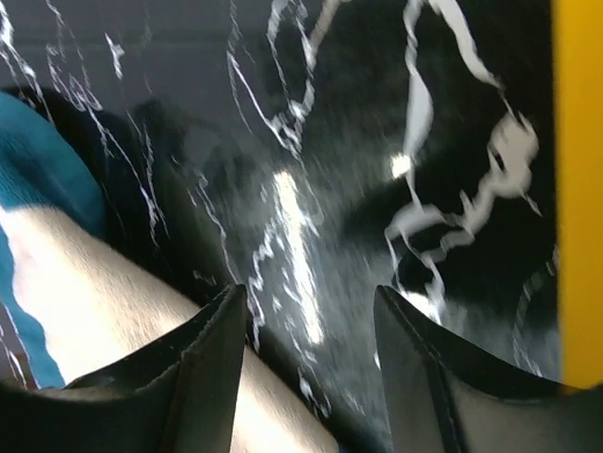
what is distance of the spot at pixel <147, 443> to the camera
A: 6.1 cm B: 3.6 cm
A
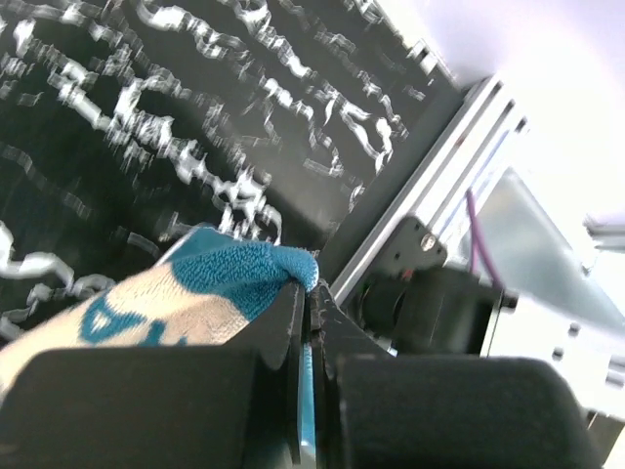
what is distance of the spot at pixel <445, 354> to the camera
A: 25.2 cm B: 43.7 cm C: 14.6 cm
A
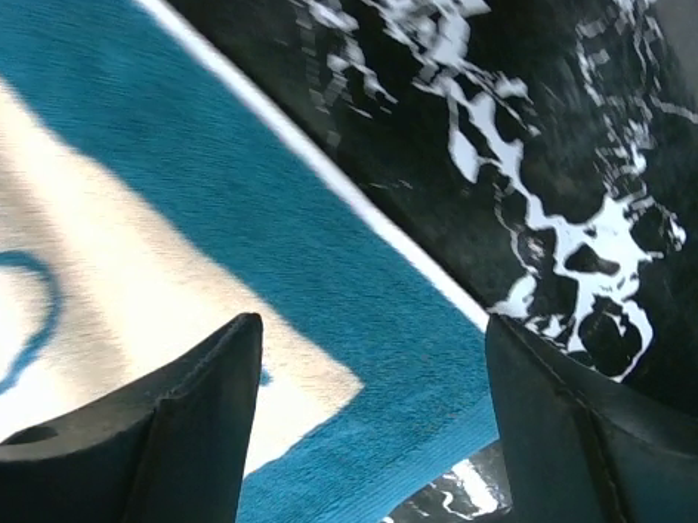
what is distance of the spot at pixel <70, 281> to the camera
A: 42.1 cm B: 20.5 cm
B
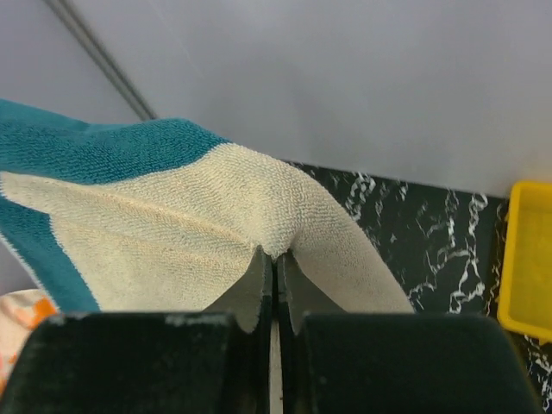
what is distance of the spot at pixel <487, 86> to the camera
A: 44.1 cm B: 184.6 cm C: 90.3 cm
A
